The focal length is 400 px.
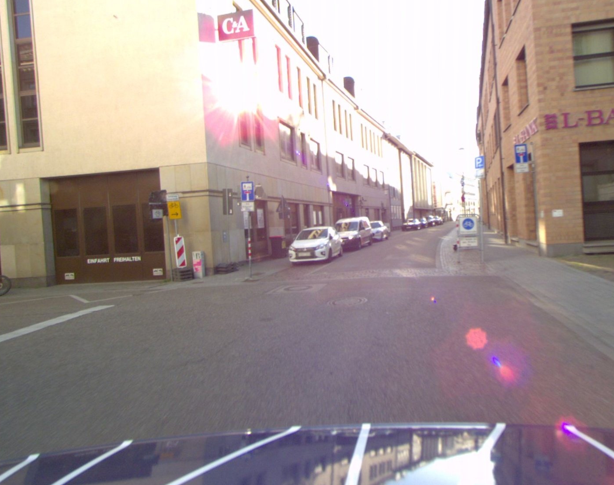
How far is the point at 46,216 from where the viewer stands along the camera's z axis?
16.8m

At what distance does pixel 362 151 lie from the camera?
37858 mm

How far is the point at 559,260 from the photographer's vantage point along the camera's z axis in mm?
11438

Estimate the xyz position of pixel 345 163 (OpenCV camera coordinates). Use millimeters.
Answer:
(3367, -6542, 32255)

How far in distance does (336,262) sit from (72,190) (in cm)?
1044

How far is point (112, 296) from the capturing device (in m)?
13.0

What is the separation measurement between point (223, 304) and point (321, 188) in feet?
61.6

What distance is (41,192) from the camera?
16.6 metres

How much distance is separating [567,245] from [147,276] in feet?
48.3

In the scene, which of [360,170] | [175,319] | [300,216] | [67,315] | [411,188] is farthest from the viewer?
[411,188]

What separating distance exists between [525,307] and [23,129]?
60.8ft

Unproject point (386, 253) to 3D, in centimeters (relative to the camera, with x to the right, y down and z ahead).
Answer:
(418, 54, 1984)

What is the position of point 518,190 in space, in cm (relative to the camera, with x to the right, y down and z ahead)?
(874, -212, 1508)

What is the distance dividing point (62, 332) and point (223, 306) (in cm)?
287

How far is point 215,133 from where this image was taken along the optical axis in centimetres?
1510

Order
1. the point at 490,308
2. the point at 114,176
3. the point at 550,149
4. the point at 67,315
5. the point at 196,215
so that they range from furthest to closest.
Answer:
the point at 114,176
the point at 196,215
the point at 550,149
the point at 67,315
the point at 490,308

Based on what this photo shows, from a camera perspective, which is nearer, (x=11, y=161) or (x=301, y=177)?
(x=11, y=161)

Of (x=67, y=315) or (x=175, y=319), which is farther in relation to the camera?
(x=67, y=315)

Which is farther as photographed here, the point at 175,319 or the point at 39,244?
the point at 39,244

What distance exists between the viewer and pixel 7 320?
413 inches

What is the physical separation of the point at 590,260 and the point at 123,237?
1631 cm

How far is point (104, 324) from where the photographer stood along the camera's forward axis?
863 centimetres

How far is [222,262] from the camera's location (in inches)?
602
